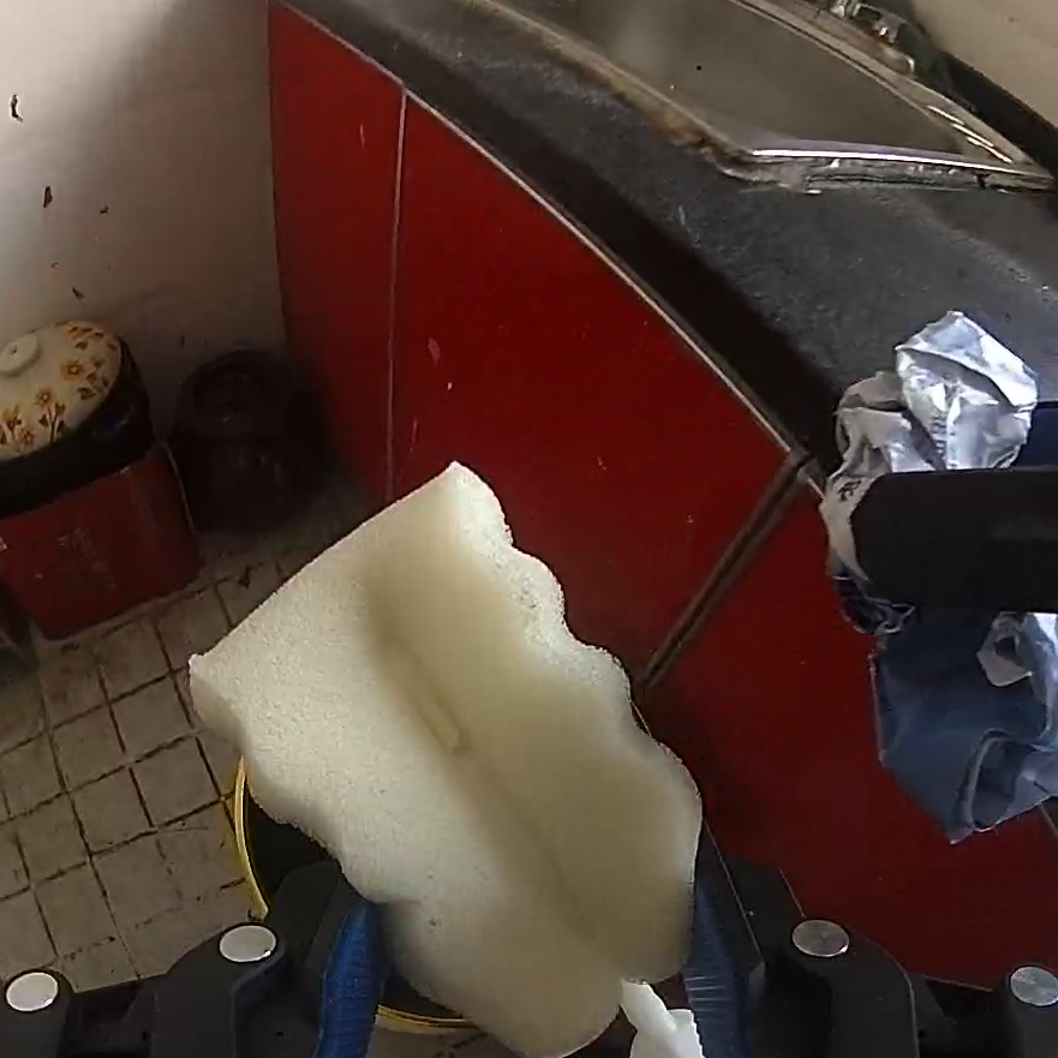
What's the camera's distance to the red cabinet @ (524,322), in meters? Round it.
Approximately 0.43 meters.
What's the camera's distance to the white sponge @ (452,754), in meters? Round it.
Approximately 0.09 meters.
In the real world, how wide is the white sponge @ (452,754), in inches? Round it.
My estimate is 2 inches.
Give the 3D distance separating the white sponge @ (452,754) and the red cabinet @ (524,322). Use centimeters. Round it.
Around 39 centimeters.
